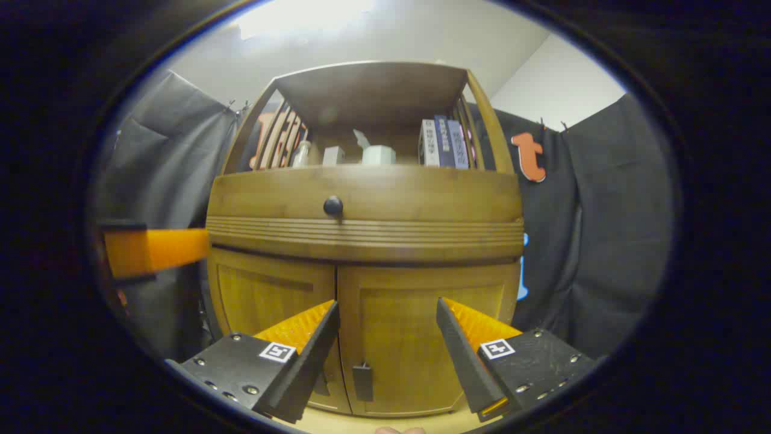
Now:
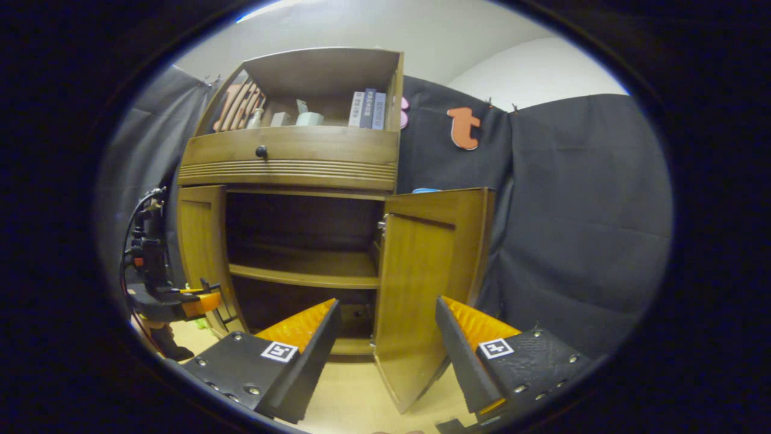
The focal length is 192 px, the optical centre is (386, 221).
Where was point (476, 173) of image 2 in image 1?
[551, 206]
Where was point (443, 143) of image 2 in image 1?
hidden
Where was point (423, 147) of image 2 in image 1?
hidden
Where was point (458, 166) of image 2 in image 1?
[533, 201]
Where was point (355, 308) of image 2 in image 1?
hidden
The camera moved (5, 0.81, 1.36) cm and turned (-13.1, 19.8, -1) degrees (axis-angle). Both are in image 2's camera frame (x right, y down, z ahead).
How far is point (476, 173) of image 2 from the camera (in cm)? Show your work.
Same point in image 1: (551, 206)
Lens distortion: too large to triangulate
Depth by eye ≈ 72.7 cm
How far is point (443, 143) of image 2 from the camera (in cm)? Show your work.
Same point in image 1: hidden, so can't triangulate
Depth by eye ≈ 73.0 cm
